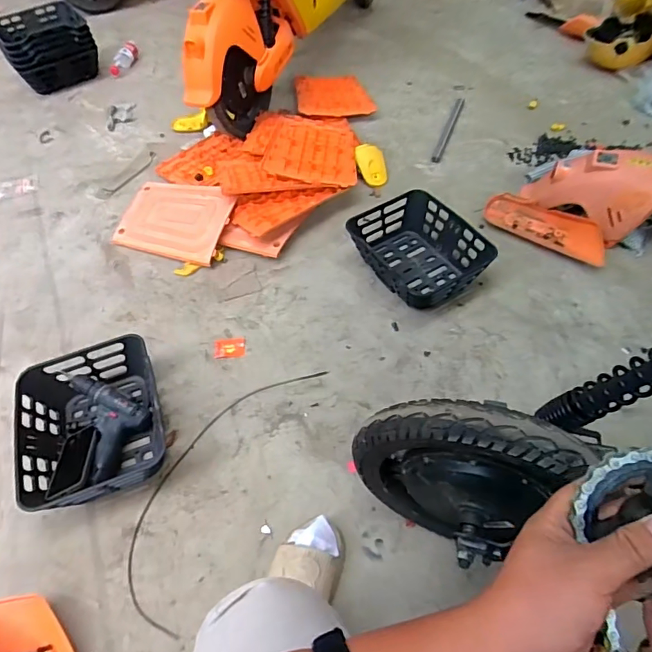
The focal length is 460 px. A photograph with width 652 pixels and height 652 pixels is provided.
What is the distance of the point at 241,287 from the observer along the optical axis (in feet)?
3.900

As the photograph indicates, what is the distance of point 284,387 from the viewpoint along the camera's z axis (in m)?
1.039

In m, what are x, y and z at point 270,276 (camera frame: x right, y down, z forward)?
(-0.143, -0.129, 1.206)

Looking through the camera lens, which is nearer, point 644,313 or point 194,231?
point 644,313

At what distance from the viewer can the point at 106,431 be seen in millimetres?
923

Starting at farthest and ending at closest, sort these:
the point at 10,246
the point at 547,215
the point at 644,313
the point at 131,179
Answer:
the point at 131,179
the point at 10,246
the point at 547,215
the point at 644,313

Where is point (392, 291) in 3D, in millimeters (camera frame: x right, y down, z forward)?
(163, -84, 1134)

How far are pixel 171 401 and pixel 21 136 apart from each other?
1231 millimetres

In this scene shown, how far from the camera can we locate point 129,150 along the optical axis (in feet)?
5.009

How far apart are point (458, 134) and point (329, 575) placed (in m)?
1.257

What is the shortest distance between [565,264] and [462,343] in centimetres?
33.5

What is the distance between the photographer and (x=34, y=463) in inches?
33.90

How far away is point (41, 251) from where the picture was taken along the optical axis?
1282 millimetres

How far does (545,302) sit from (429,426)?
623 millimetres

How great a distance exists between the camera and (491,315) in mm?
1088

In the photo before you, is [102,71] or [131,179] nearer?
[131,179]

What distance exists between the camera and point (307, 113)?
1.497 meters

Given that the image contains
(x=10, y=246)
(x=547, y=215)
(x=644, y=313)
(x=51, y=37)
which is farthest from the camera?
(x=51, y=37)

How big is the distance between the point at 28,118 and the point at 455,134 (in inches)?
58.54

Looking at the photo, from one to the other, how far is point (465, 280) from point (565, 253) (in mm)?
270

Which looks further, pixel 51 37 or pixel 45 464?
pixel 51 37

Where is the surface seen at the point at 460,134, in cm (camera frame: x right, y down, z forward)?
(41.2, -58.6, 142.1)

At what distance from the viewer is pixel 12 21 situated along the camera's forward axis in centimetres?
171.2
